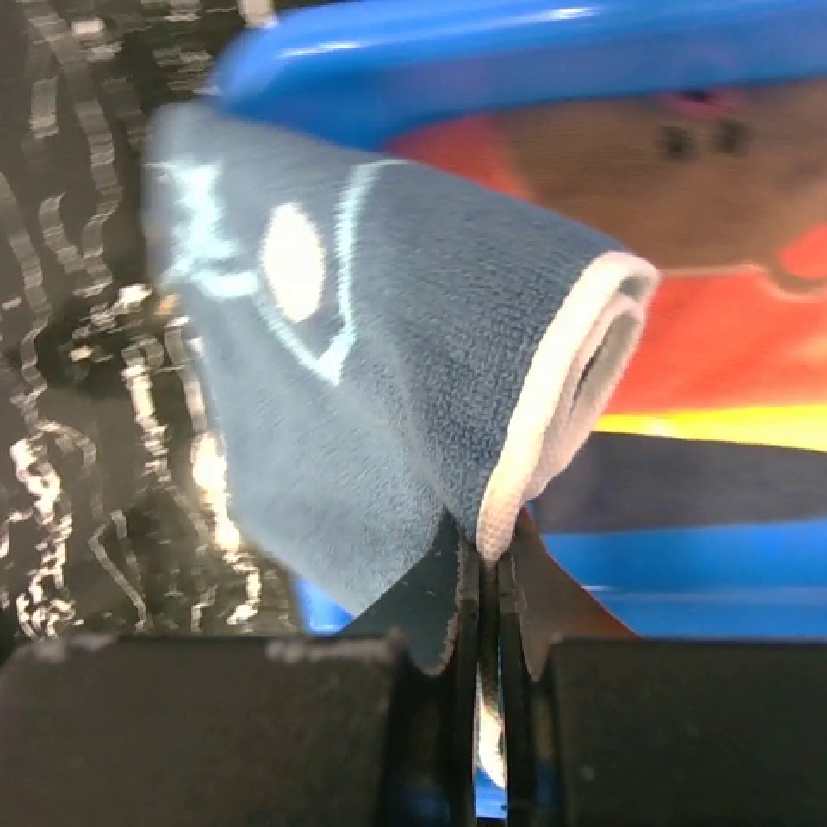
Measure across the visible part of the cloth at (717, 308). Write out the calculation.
Physical size ≈ 14.2 cm
Opposite edges: (717, 90), (717, 440)
Apparent size = 440 - 90 = 350 px
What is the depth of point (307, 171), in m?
0.159
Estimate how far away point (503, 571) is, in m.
0.099
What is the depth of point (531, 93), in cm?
25.3
